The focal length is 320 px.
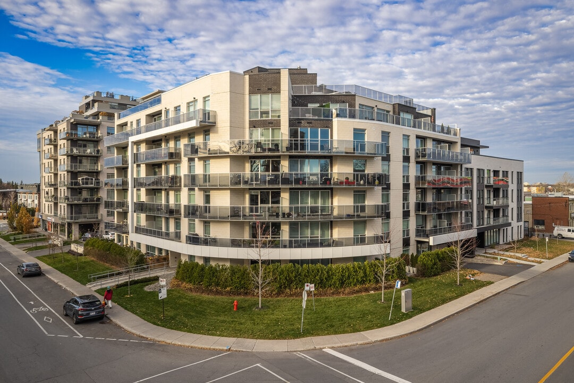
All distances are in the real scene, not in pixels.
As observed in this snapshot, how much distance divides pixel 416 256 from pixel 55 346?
85.3 feet

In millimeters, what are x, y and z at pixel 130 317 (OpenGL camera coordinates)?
(-9202, -7389, -19031)

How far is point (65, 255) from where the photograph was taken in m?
40.4

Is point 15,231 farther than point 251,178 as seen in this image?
Yes

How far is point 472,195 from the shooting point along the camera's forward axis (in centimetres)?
3984

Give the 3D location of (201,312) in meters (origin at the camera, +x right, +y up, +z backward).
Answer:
(-5.14, -7.29, -19.52)

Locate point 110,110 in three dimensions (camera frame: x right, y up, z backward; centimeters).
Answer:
(-3009, 1371, -5512)

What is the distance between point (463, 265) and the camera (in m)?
31.4

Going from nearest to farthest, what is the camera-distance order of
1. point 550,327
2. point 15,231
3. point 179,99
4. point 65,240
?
point 550,327 < point 179,99 < point 65,240 < point 15,231

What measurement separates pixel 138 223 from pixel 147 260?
547 centimetres

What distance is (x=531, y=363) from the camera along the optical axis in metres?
12.8

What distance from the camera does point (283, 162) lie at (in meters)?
25.4

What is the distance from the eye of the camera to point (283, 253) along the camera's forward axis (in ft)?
80.3

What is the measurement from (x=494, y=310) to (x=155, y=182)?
94.3 feet

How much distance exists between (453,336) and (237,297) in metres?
13.3

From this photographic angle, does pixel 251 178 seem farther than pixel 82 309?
Yes

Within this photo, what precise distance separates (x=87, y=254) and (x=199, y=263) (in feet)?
63.8

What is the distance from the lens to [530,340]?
15.0 m

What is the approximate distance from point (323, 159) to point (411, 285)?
11.7 metres

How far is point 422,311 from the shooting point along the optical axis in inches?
749

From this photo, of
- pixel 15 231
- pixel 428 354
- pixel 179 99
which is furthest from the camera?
pixel 15 231

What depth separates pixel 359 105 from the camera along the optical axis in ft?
98.3

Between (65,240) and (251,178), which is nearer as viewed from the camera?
(251,178)
